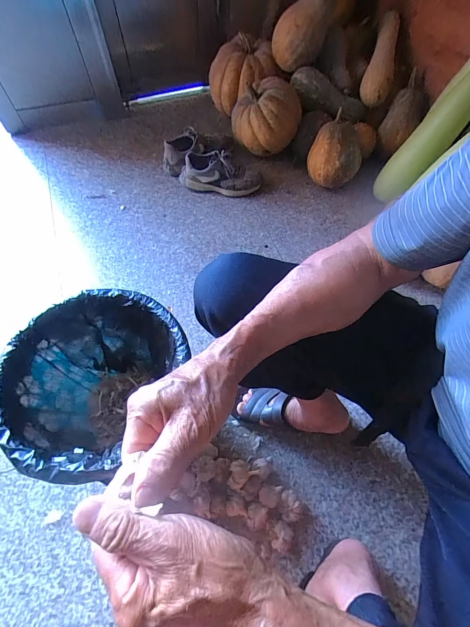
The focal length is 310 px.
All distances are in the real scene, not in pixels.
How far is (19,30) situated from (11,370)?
1099mm

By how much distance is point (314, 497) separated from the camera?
630 millimetres

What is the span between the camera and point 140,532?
188 mm

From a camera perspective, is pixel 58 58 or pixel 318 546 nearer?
pixel 318 546

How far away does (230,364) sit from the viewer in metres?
0.260

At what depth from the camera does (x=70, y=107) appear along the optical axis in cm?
111.2

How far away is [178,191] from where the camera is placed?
1.029 meters

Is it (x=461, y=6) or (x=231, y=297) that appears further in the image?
(x=461, y=6)

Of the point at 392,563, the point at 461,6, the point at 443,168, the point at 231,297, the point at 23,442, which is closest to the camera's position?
the point at 443,168

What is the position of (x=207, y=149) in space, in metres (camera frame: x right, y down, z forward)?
(-0.091, -0.535, 1.020)

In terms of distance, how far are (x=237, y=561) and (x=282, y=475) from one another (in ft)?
1.648

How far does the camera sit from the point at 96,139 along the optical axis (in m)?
1.150

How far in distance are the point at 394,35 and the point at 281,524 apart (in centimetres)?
129.4

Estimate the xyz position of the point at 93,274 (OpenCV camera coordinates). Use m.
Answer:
(-0.399, -0.110, 0.880)

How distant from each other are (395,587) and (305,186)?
103.2 cm

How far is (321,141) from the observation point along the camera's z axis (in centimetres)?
92.6

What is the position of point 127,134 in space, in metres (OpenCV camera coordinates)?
(-0.399, -0.666, 1.160)

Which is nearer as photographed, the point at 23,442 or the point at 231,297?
the point at 231,297

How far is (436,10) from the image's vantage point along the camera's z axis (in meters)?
0.877

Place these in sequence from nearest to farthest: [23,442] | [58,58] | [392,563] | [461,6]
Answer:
1. [23,442]
2. [392,563]
3. [461,6]
4. [58,58]

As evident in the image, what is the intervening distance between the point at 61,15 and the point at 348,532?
1544mm

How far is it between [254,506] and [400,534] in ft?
0.944

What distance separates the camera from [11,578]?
0.559m
